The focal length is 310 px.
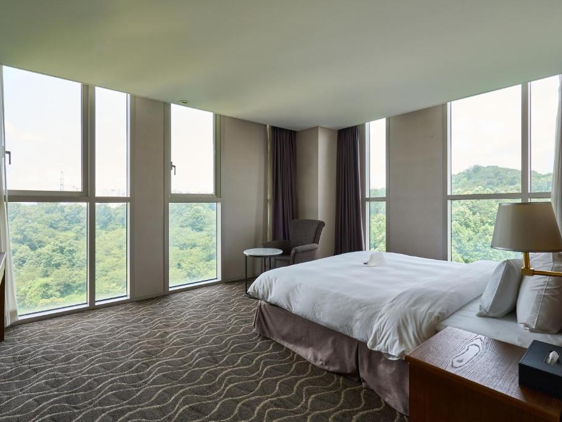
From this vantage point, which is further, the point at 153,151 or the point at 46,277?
the point at 153,151

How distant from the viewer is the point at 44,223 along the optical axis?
3300 millimetres

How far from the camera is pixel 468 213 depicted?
161 inches

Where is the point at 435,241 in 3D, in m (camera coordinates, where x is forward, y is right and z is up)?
(4.28, 2.12, -0.43)

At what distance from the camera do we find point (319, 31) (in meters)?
2.39

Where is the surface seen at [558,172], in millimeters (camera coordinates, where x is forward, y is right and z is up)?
(3254, 2869, 395)

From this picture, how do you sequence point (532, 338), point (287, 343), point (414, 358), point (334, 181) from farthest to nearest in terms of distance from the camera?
point (334, 181) → point (287, 343) → point (532, 338) → point (414, 358)

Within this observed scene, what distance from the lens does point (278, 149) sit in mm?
5263

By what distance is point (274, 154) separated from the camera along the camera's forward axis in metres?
5.23

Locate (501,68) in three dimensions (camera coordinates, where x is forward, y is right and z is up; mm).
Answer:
(3044, 2140, 1380)

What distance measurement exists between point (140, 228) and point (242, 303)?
1633 millimetres

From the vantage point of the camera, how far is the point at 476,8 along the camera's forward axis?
83.8 inches

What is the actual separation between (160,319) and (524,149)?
4.51 m

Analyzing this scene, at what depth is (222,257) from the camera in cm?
468

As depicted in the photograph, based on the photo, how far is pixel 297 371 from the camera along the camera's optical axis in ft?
7.44

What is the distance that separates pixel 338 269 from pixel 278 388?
123 cm

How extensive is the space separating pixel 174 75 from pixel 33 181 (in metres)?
1.92

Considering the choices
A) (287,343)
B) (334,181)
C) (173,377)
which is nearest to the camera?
(173,377)

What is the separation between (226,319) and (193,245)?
156 cm

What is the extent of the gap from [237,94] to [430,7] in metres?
2.24

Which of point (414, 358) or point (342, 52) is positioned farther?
point (342, 52)

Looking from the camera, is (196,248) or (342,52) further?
(196,248)

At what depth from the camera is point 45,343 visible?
2.64 metres
